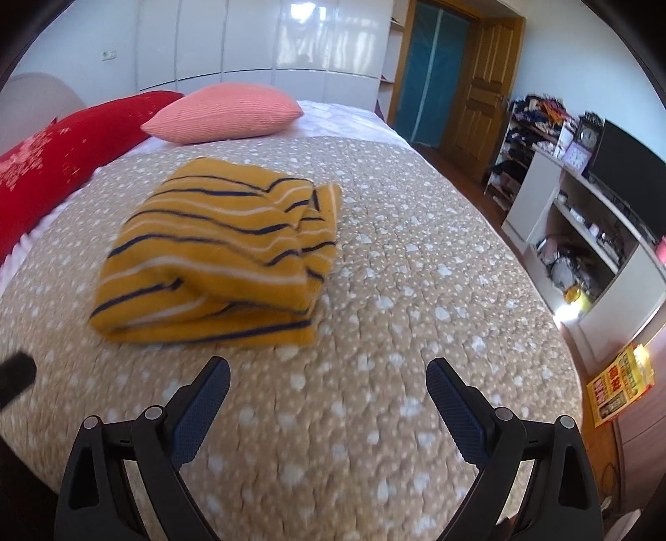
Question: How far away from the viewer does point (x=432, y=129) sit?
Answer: 263.0 cm.

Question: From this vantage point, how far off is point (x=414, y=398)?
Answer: 16.9 cm.

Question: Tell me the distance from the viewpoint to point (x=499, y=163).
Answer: 168.3 cm.

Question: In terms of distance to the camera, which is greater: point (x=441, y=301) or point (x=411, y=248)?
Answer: Point (x=411, y=248).

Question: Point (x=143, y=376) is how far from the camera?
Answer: 15.1 cm.

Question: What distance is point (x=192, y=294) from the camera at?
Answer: 15.6 cm.

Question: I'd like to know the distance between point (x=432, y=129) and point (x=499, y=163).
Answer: 134.3 cm.

